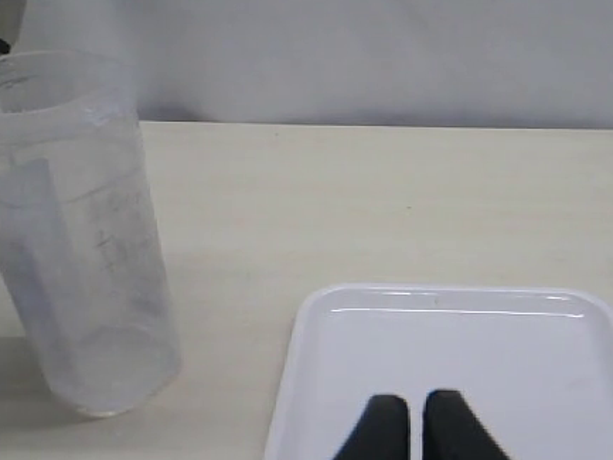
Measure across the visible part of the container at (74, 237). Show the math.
True size: about 18.1 cm
Edge pixels: (27, 53), (88, 415)
Size in pixels = sqrt((88 - 27)^2 + (415 - 53)^2) = 367 px
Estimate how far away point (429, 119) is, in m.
0.708
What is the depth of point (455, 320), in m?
0.439
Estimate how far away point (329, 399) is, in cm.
38.3
